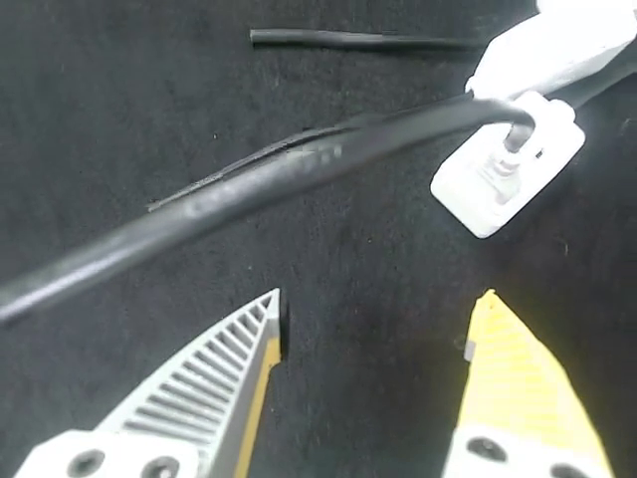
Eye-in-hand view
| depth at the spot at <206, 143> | 18 cm. |
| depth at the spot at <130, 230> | 6 cm. |
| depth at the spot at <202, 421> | 8 cm. |
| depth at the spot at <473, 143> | 16 cm. |
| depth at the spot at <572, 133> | 16 cm. |
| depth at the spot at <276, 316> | 11 cm. |
